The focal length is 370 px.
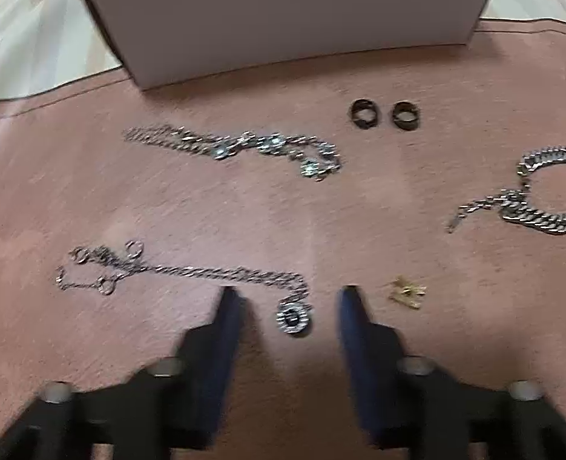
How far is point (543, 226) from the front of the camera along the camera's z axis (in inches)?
5.26

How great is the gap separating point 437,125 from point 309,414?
130mm

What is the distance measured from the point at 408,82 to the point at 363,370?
13.4cm

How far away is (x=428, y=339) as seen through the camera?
4.87 inches

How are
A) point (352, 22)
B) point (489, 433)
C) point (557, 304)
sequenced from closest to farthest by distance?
1. point (489, 433)
2. point (557, 304)
3. point (352, 22)

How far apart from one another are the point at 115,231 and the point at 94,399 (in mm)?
85

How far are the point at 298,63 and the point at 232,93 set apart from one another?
3.5 cm

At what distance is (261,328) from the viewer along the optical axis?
5.07 inches

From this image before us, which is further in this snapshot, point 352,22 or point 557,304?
point 352,22

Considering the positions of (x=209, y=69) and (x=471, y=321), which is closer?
(x=471, y=321)

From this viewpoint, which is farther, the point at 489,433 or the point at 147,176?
the point at 147,176

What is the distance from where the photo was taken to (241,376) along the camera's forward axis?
0.12 metres

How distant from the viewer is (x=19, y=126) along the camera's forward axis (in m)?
0.16

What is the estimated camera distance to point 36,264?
0.455 feet

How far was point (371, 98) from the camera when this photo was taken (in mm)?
156

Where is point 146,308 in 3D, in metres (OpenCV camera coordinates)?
(-0.051, 0.030, 0.132)

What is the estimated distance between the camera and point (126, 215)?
0.474 ft

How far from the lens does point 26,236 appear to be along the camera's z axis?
0.14 meters

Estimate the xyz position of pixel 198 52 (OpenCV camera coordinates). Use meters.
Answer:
(-0.038, -0.078, 0.148)

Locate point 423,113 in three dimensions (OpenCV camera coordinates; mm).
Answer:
(63, -52, 153)

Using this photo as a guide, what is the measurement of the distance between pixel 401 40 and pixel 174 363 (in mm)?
170

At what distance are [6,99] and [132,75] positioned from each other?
0.310 feet

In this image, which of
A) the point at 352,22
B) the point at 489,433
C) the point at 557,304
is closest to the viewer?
the point at 489,433
